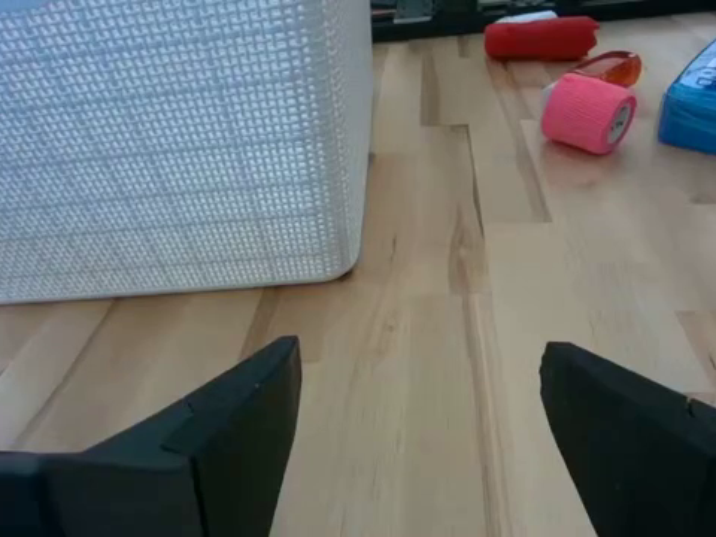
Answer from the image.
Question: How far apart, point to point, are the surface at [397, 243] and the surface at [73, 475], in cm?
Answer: I get 29.0 cm.

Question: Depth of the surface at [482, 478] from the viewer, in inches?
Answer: Looks like 7.9 in.

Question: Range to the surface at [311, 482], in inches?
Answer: 8.2 in or so.

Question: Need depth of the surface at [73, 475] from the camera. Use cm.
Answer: Its depth is about 3.8 cm.

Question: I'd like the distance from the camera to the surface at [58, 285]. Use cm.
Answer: 30.7 cm from the camera.

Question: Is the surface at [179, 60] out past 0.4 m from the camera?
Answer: no

